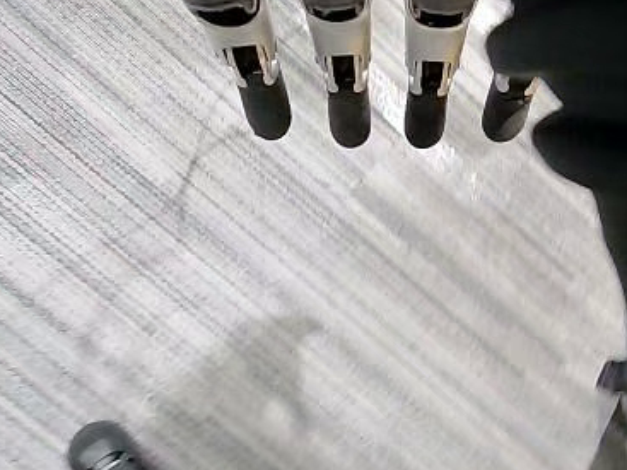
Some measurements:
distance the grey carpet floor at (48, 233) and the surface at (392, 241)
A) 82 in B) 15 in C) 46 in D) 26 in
B
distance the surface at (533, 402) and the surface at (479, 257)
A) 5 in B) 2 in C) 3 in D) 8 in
D
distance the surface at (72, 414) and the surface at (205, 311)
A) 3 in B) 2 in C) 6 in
C
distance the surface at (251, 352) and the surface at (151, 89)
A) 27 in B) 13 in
B
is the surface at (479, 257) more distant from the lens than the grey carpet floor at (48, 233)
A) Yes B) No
A
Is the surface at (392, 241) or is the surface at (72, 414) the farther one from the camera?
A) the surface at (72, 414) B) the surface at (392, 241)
B
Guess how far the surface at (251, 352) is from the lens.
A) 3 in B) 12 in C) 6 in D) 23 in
D
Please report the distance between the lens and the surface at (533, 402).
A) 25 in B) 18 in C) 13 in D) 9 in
A
